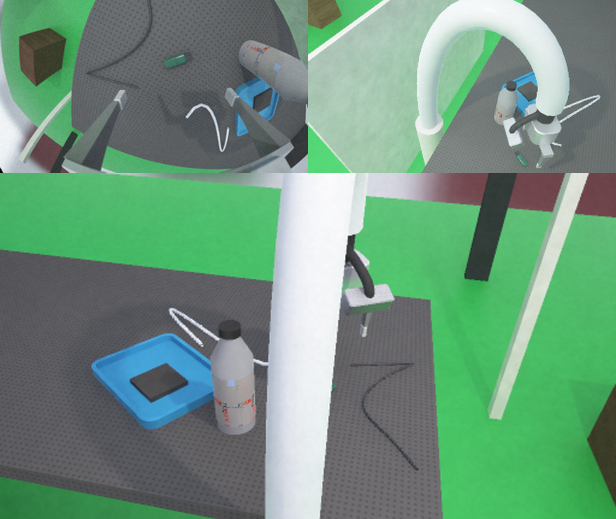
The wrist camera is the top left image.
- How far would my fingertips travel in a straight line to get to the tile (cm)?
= 28.4
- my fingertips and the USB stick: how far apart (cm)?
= 9.0
